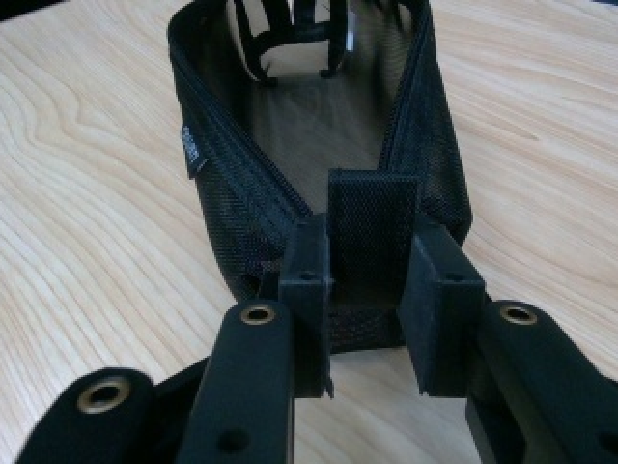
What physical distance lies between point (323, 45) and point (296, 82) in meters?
0.03

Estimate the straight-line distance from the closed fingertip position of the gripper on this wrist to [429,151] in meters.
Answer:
0.04

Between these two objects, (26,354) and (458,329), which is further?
(26,354)

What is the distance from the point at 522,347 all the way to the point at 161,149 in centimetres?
22.0

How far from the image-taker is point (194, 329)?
0.16 meters

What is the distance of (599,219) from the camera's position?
18.3cm

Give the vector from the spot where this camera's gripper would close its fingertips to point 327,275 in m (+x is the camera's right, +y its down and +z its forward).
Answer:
(-0.009, 0.002, -0.035)

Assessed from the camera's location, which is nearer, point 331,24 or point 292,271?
point 292,271

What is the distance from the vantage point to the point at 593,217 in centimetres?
18.4

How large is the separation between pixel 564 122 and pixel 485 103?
0.04 meters

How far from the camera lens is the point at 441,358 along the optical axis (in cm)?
7.8

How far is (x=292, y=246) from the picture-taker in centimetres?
8.6

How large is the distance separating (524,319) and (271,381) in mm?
45

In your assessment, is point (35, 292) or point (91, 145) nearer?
point (35, 292)

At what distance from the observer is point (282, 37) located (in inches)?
9.94

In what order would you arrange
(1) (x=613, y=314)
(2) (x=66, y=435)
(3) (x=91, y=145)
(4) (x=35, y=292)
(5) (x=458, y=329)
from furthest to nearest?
1. (3) (x=91, y=145)
2. (4) (x=35, y=292)
3. (1) (x=613, y=314)
4. (5) (x=458, y=329)
5. (2) (x=66, y=435)

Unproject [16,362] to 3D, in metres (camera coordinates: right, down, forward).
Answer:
(-0.111, 0.049, 0.161)

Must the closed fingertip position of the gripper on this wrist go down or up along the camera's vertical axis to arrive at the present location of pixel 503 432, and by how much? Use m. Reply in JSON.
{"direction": "down", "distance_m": 0.026}

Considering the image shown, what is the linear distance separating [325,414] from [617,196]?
16.8cm

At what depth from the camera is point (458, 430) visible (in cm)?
13.3

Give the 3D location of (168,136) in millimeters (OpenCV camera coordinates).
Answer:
(-81, -56, 246)

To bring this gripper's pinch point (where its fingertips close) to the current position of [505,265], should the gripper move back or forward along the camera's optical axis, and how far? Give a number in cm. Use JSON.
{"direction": "forward", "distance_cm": 5.9}

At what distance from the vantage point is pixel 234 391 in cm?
5.5

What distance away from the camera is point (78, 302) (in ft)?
0.58

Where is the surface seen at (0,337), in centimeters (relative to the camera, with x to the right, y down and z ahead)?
(-12.2, 4.2, 16.9)

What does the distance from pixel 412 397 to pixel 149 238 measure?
5.23 inches

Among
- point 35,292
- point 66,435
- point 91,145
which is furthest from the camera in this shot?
point 91,145
